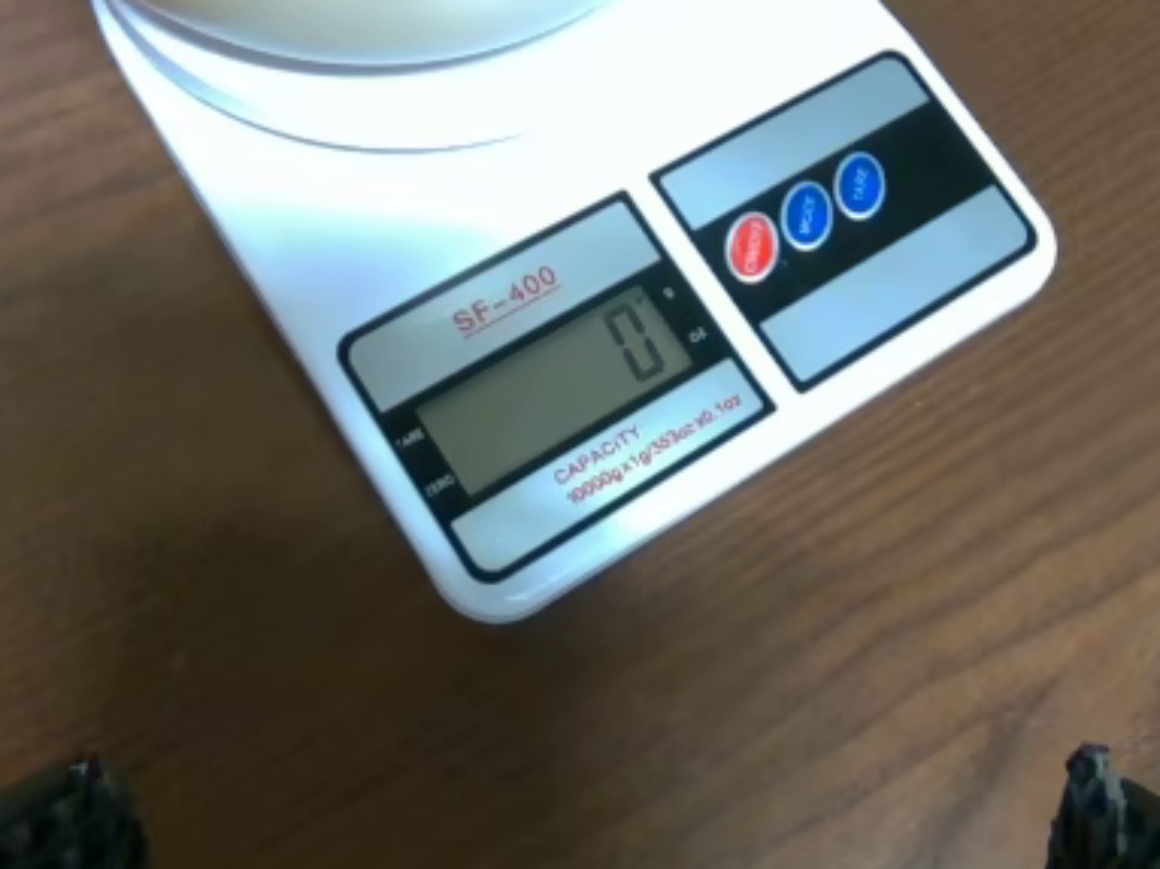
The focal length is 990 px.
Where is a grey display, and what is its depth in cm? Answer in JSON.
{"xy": [589, 364], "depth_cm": 19.1}
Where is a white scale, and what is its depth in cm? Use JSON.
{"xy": [664, 222], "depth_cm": 20.1}
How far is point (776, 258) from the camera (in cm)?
20.2
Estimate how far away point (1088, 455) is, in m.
0.21
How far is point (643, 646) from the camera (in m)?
0.19
